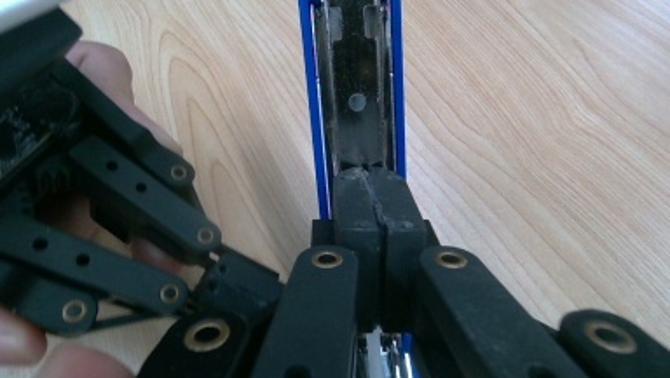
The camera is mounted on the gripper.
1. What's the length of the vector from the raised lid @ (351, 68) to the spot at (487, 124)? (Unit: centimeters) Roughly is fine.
13 cm
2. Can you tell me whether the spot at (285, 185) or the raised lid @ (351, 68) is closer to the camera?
The raised lid @ (351, 68) is closer to the camera.
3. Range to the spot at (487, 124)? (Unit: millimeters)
Depth: 200 mm.
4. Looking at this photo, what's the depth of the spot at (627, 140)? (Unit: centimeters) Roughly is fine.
Close to 19 cm.
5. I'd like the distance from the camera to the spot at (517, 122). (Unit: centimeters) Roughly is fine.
Roughly 20 cm from the viewpoint.
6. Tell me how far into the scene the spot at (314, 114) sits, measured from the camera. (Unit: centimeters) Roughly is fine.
I'd say 10 cm.
